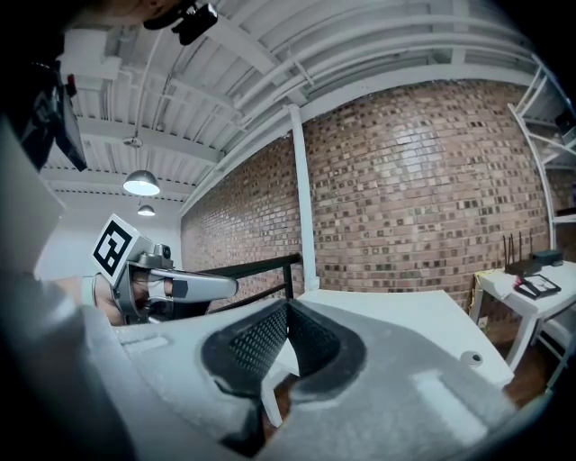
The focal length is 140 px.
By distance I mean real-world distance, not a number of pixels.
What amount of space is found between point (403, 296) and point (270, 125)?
6.615 ft

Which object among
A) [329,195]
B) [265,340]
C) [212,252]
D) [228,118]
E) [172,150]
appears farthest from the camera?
[212,252]

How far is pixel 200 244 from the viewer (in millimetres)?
2833

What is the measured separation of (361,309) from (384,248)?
1.713 feet

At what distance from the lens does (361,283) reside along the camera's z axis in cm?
91.8

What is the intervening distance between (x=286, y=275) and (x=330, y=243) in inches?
17.44

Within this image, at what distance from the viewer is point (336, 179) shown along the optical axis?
1.065 m

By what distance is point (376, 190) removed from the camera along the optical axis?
87.7 cm

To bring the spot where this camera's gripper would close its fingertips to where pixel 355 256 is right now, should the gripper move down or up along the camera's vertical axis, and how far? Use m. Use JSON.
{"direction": "down", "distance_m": 0.134}

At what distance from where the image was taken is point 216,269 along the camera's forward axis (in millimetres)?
629

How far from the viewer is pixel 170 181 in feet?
9.417

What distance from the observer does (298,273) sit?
124.8cm

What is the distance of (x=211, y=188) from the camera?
2.586 meters

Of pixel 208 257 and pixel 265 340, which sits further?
pixel 208 257

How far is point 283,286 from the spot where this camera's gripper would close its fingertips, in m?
1.005

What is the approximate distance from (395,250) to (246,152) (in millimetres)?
2177

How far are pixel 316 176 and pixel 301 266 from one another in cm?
83.4

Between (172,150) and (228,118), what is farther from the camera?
(172,150)

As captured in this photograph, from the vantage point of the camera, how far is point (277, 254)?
1416 millimetres

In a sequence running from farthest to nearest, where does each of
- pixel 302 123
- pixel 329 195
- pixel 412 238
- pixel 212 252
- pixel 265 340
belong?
pixel 212 252, pixel 302 123, pixel 329 195, pixel 412 238, pixel 265 340

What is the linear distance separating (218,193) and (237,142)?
0.975 m

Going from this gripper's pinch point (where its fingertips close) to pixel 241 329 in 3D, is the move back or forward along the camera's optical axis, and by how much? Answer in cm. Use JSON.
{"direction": "back", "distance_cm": 4.5}

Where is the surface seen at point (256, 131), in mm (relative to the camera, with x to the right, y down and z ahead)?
(-421, -1275, 1480)

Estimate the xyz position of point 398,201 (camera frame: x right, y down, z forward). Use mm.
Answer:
(757, -208, 787)

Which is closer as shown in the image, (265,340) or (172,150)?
(265,340)

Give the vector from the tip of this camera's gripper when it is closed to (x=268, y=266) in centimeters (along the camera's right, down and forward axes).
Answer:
(-13.4, 19.3, 80.8)

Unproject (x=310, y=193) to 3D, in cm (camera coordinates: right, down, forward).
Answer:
(19.8, -34.7, 120.4)
